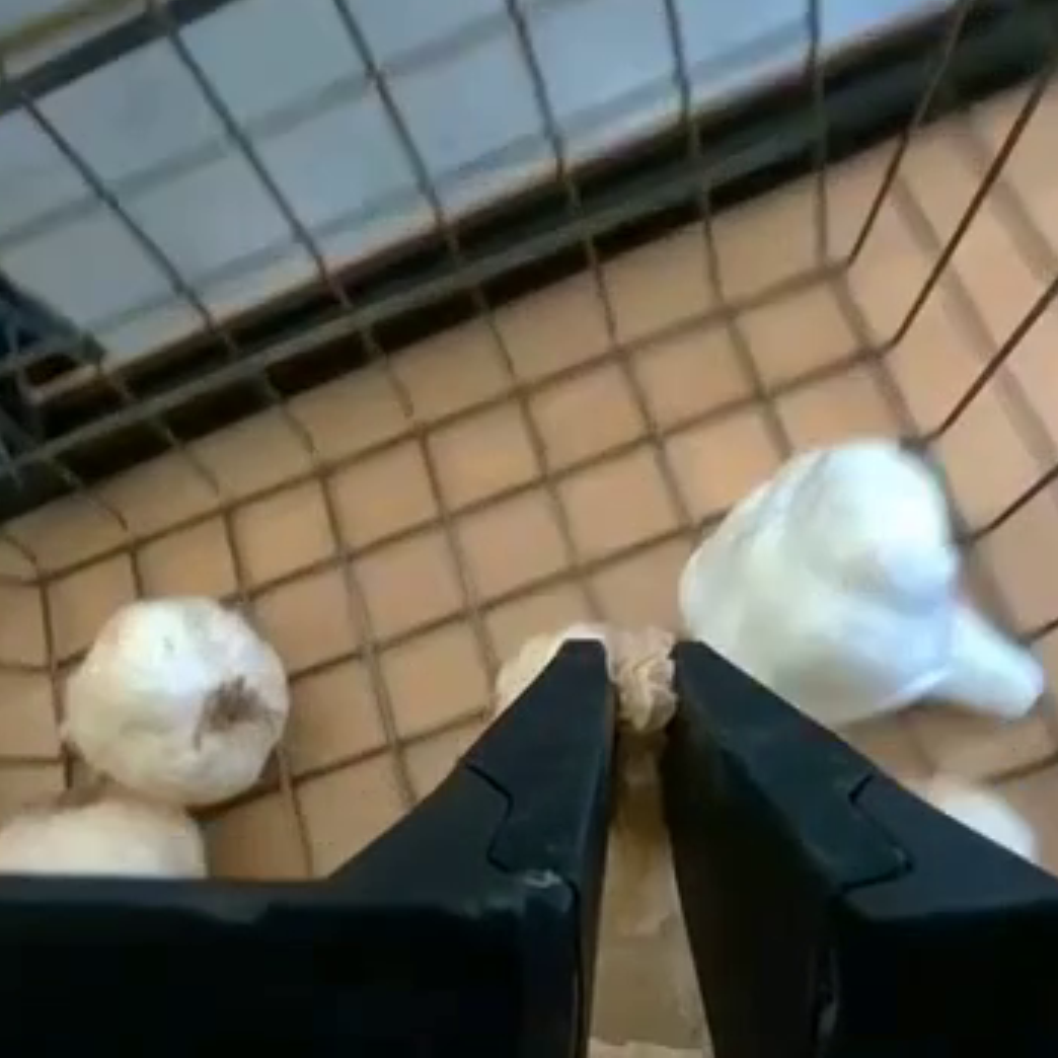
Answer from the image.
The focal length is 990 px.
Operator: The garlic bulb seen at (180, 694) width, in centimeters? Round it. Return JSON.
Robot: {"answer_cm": 5}
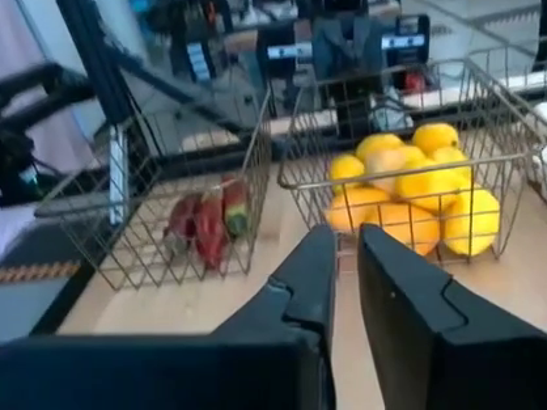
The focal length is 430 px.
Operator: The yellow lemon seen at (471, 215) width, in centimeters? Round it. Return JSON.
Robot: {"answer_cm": 5}
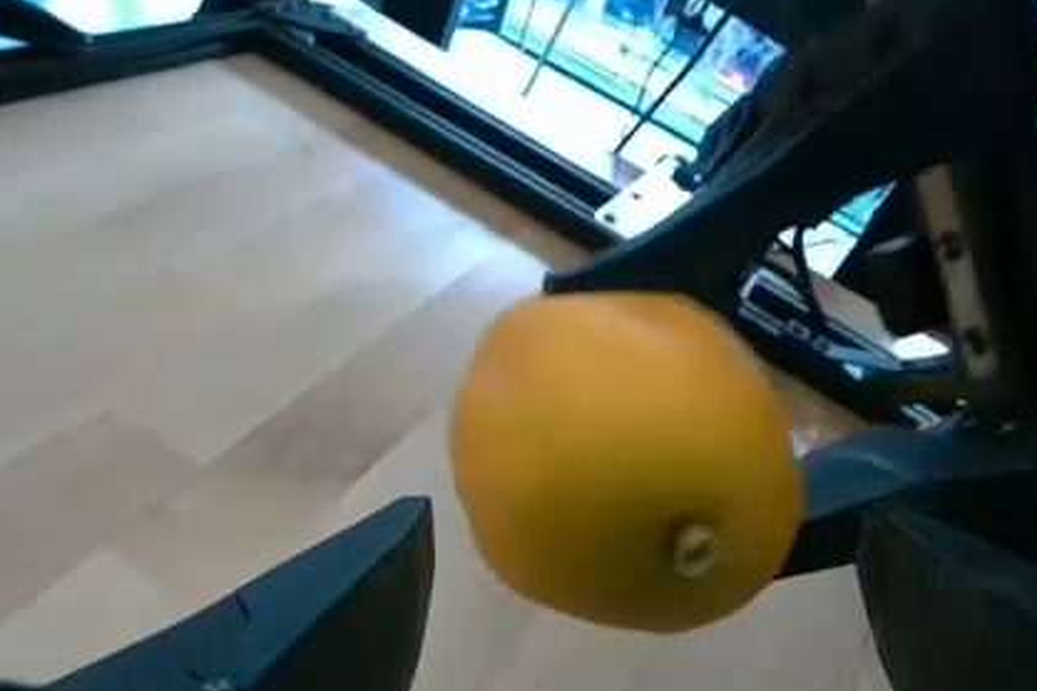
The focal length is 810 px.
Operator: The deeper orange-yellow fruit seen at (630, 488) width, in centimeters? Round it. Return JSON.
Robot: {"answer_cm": 5}
